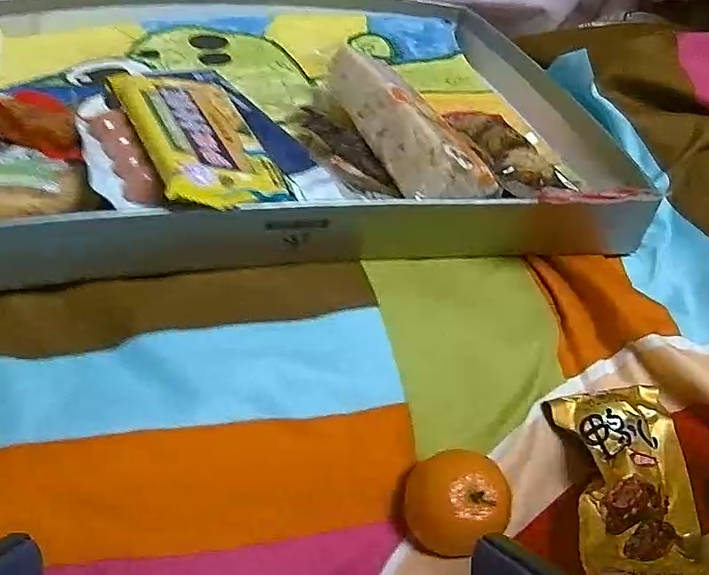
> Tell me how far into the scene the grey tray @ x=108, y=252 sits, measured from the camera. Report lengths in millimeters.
The depth is 235 millimeters.
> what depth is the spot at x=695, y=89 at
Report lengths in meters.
Somewhere near 0.374 meters.
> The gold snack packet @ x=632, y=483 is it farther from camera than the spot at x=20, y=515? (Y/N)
Y.
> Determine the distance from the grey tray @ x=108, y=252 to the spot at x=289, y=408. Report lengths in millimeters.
I get 89 millimeters.
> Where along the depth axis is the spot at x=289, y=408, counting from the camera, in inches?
It's about 8.8 inches away.
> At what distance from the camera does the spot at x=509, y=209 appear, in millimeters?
271 millimeters from the camera.
